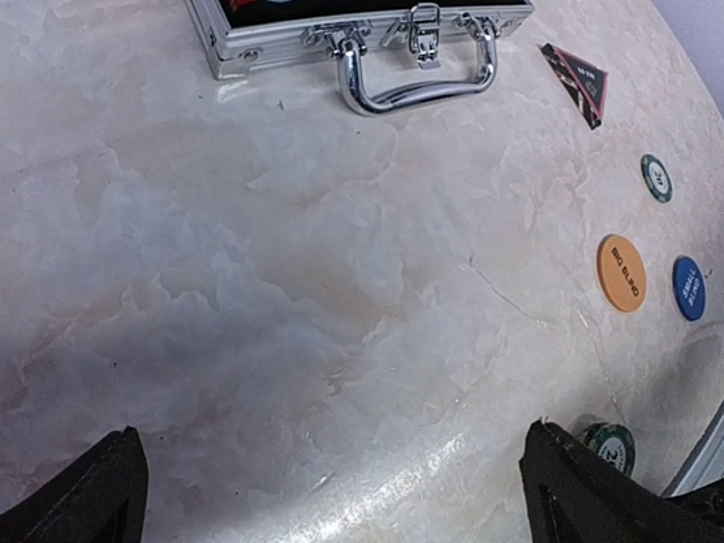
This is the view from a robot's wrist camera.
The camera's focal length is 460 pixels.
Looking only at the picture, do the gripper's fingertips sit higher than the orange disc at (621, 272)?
no

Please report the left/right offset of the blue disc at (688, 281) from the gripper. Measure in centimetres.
right 26.8 cm

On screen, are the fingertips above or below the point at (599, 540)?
above

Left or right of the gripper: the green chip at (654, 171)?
right

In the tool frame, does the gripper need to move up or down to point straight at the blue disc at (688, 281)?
down

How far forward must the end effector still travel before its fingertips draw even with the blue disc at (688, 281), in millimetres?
160 mm

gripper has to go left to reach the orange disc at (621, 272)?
no

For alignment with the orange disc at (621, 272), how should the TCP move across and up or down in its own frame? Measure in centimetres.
right 18.0 cm and down 4.2 cm

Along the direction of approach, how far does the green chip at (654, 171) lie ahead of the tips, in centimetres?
22.1 cm

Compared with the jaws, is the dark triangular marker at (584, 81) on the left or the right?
right

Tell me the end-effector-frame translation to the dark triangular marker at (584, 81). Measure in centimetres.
right 18.8 cm, up 5.9 cm and forward 24.4 cm

